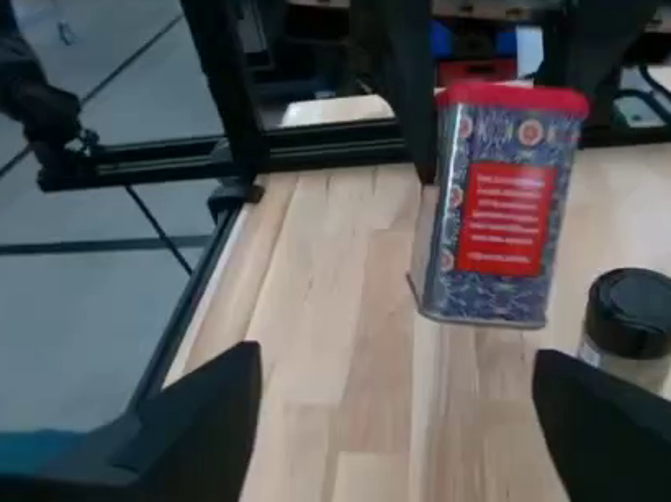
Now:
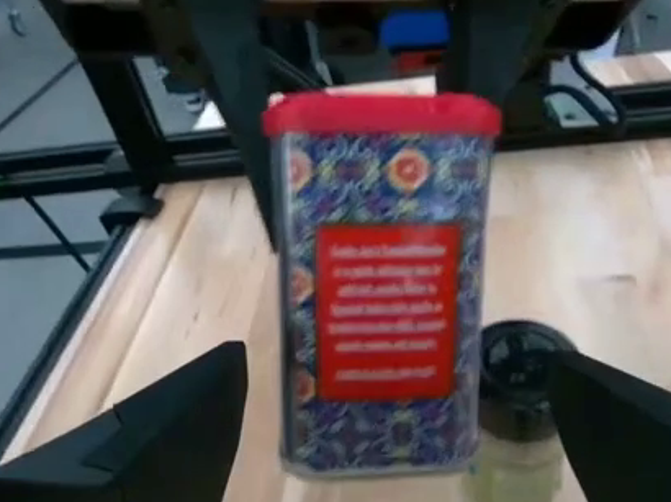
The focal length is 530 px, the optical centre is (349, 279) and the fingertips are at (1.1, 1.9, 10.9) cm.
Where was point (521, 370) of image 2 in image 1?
[638, 301]
